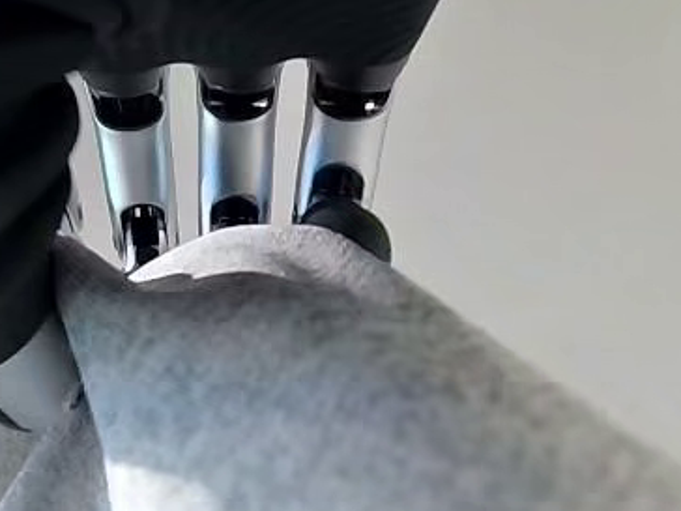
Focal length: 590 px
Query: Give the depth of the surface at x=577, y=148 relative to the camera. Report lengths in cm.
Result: 55.9cm.
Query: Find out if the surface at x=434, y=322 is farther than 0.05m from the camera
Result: Yes.
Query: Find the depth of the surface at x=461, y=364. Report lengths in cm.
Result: 9.7cm.
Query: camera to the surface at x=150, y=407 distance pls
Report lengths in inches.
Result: 3.9in.
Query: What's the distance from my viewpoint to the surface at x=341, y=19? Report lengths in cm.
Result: 8.7cm.
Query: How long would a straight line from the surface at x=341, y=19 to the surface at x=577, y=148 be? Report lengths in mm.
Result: 514mm.
